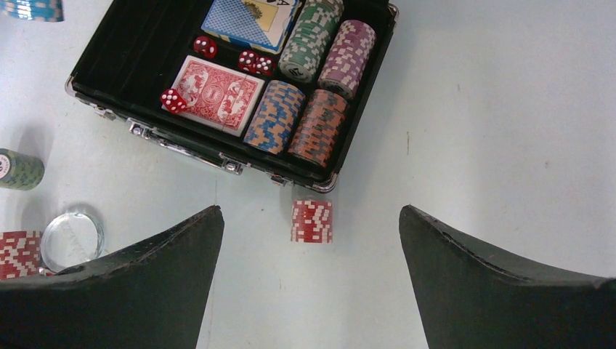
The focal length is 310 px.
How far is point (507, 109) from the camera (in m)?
0.327
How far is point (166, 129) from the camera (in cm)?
30.4
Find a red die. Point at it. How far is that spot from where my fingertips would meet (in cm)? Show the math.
Where the fingertips would meet: at (309, 212), depth ≈ 14.9 cm
Red die: at (172, 99), depth ≈ 30.2 cm
Ahead = object depth − fingertip depth = 30.2 − 14.9 = 15.3 cm
Right of the fingertips ≈ -13.3 cm
Down from the fingertips ≈ -9.0 cm
Distance = √(ahead² + right² + down²) = √(15.3² + (-13.3)² + (-9.0)²) = 22.2 cm
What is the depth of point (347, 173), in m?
0.326
